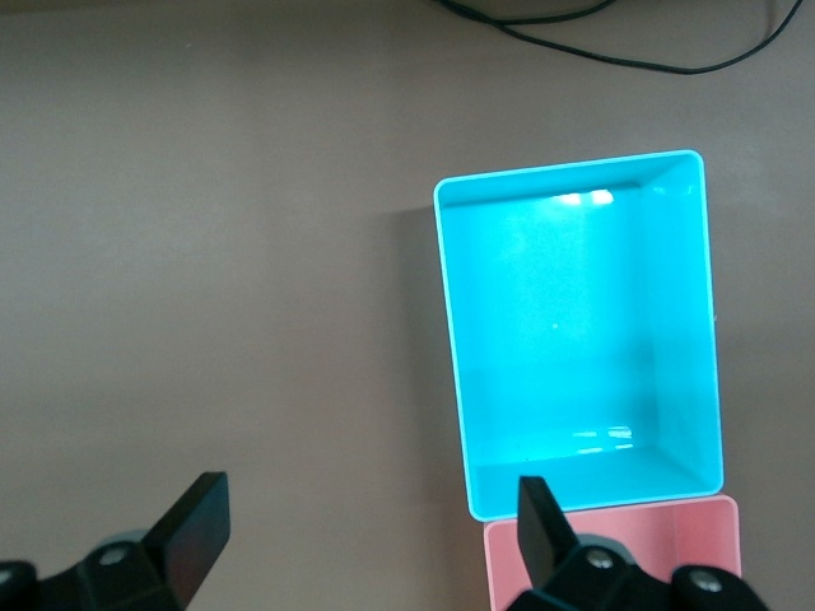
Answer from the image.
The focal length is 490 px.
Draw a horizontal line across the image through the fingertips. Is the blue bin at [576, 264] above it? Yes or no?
Yes.
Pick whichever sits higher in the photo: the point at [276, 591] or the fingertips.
The fingertips.
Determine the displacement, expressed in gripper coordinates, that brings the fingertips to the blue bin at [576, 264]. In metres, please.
Right: 0.194 metres / up: 0.063 metres / forward: 0.378 metres.
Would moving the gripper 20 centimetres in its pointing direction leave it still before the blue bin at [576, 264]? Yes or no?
Yes.
